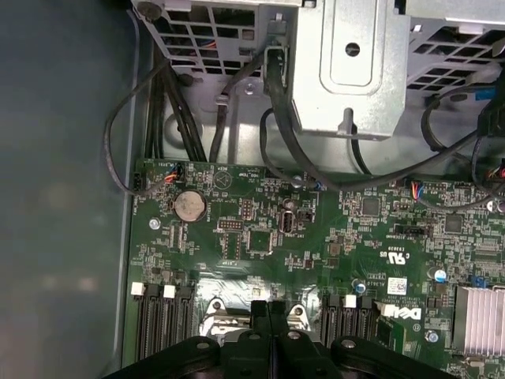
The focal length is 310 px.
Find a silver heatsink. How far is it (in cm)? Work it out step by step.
Position in the image: (476, 316)
Opposite edges: (478, 354), (481, 288)
Span in pixels = sqrt((481 - 478)^2 + (354 - 288)^2) = 66 px
True span: about 4.4 cm
Depth = focal length * true span / span in pixels = 310 * 4.4 / 66 = 20.7 cm
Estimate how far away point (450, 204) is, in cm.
21.3
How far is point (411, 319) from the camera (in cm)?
21.3
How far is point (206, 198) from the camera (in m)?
0.213
